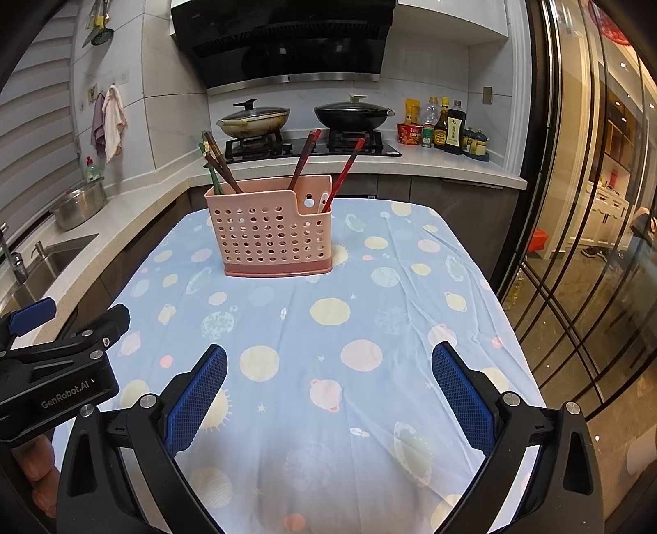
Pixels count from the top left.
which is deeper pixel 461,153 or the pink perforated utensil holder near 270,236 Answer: Between pixel 461,153 and the pink perforated utensil holder near 270,236, the object deeper in the scene is pixel 461,153.
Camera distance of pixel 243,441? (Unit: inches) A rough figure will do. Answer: Pixel 243,441 is at a depth of 8 in.
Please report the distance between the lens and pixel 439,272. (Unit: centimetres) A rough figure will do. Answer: The distance between the lens and pixel 439,272 is 41 cm.
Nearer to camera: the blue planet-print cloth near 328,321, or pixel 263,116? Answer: In the depth comparison of the blue planet-print cloth near 328,321 and pixel 263,116, the closer one is the blue planet-print cloth near 328,321.
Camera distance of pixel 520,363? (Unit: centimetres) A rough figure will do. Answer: From where the picture was taken, pixel 520,363 is about 26 cm away.
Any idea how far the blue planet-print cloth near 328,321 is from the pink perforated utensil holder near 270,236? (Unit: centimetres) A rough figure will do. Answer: As the crow flies, the blue planet-print cloth near 328,321 to the pink perforated utensil holder near 270,236 is 15 cm.
